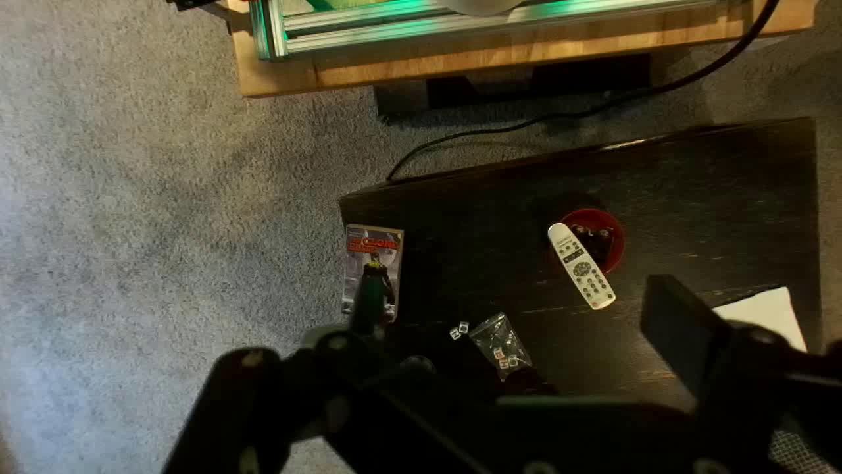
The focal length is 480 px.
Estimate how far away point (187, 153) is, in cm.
141.4
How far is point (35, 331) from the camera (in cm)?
164.5
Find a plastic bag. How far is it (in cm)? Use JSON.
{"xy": [502, 343], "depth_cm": 92.0}
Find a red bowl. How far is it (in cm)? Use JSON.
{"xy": [615, 246], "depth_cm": 79.2}
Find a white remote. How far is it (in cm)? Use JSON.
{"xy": [582, 266], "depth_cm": 78.1}
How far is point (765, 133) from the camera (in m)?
0.755
